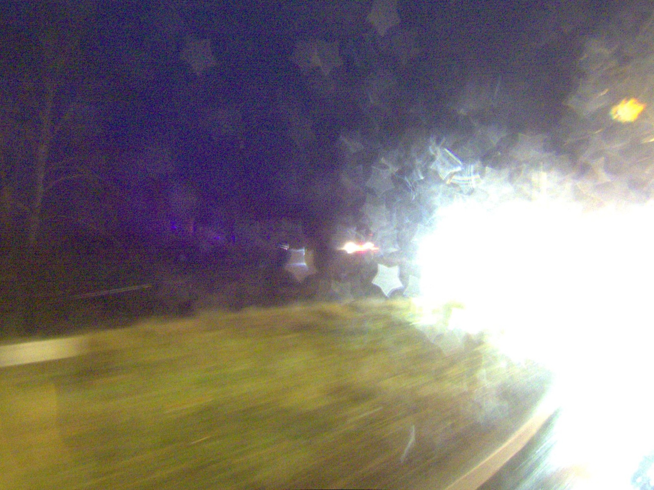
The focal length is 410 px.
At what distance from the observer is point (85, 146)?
25.0 metres

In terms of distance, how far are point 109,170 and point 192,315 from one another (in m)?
13.0

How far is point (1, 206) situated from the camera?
847 inches

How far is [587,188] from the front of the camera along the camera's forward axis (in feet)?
206

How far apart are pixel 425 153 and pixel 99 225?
2241 cm

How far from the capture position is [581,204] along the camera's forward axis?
6313 centimetres

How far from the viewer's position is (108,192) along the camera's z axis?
1041 inches

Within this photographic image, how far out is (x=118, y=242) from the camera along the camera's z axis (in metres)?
25.0

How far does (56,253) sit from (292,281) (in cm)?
1926

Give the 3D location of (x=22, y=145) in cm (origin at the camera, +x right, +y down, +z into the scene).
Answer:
(-1672, -528, 2286)

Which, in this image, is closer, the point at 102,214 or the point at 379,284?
the point at 102,214

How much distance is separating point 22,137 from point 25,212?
16.7 ft

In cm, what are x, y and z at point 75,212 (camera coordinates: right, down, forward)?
(-1248, -155, 2059)

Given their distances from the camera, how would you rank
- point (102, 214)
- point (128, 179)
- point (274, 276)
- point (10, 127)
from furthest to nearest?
point (274, 276) → point (128, 179) → point (10, 127) → point (102, 214)

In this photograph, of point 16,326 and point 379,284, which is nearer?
point 16,326

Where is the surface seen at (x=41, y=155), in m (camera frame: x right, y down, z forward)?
(-14.47, -4.39, 21.05)

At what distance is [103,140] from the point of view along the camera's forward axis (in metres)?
21.4

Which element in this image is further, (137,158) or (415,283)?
(137,158)

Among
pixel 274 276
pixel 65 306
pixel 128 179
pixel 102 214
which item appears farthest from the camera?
pixel 274 276

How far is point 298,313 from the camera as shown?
1022 inches

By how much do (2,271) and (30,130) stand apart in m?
11.0

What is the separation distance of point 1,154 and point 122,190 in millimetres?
5872

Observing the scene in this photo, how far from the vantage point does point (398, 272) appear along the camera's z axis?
28546 millimetres
